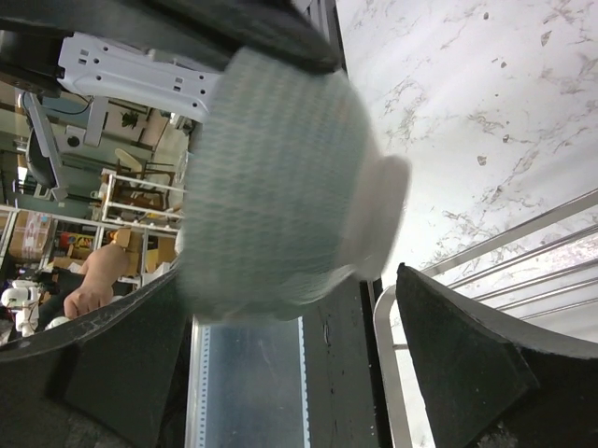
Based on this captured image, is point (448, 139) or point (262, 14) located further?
point (448, 139)

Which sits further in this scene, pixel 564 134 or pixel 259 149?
pixel 564 134

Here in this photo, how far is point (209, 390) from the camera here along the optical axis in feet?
2.36

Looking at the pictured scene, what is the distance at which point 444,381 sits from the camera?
0.10m

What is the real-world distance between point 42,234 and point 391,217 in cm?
399.6

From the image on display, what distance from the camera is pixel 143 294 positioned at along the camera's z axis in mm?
112

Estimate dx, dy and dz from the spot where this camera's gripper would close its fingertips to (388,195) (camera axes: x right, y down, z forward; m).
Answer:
(0.032, -0.030, -0.029)

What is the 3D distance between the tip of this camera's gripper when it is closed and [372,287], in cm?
27.7

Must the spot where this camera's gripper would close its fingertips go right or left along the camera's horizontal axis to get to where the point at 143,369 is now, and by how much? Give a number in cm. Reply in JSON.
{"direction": "left", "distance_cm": 4.2}

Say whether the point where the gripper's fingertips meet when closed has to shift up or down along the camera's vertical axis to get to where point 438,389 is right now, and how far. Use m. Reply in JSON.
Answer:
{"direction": "down", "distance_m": 0.028}

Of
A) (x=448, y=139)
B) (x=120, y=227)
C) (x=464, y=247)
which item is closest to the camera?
(x=464, y=247)

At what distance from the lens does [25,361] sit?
6.1 centimetres

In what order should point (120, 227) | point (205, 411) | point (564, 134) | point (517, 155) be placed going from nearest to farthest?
point (564, 134), point (517, 155), point (205, 411), point (120, 227)

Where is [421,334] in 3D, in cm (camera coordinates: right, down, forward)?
(4.1, 3.6, 12.0)

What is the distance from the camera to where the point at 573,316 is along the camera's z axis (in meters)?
0.24

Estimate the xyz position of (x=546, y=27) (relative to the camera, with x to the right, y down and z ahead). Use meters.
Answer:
(0.200, -0.159, 0.292)

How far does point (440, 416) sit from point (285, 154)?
0.287 ft

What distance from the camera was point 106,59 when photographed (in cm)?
41.3

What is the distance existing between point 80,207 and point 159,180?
1.02 m

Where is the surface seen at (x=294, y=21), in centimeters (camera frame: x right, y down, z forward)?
(-0.1, -6.1, 10.9)

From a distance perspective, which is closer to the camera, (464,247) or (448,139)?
(464,247)

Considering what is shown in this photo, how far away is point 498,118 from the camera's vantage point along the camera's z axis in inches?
12.29

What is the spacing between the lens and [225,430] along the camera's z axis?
2.063 ft

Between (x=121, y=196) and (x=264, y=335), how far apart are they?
4.11 metres

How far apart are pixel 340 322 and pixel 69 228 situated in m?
3.95

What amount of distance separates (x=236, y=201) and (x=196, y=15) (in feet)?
0.18

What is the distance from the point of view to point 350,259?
0.380 ft
